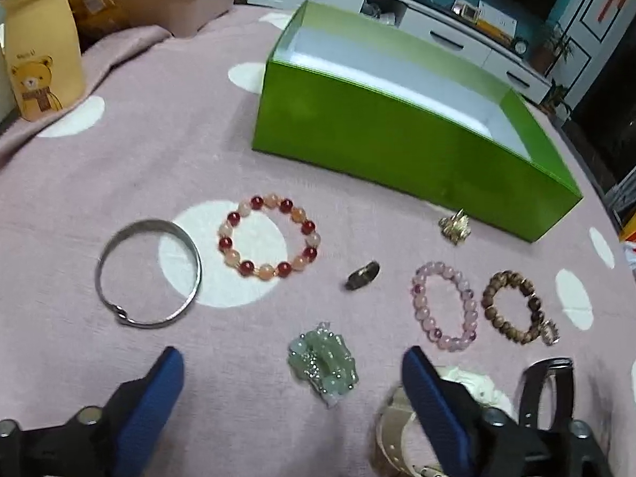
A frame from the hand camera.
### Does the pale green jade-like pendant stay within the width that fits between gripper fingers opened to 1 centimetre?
nope

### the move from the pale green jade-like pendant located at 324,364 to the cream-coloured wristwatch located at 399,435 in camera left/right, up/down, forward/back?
right by 3 centimetres, down by 3 centimetres and back by 3 centimetres

